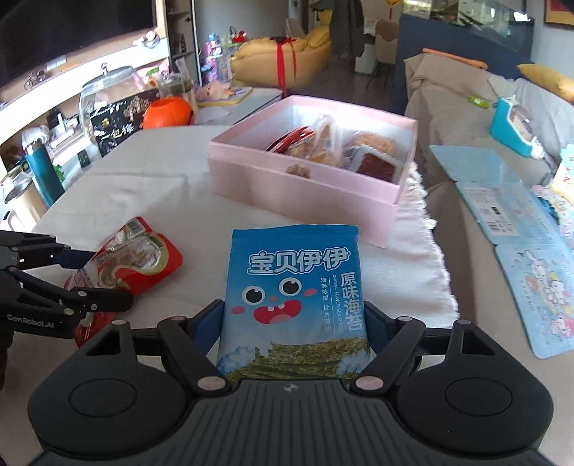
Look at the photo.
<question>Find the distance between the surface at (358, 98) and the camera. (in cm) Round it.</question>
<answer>229 centimeters</answer>
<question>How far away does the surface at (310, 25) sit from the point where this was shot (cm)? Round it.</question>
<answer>421 centimeters</answer>
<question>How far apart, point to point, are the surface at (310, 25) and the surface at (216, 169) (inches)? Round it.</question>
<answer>234 inches</answer>
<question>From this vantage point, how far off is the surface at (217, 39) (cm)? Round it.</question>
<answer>260 centimeters</answer>
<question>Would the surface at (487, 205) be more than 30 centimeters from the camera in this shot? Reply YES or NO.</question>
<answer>YES</answer>
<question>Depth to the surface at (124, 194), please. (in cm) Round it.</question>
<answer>31 centimeters</answer>
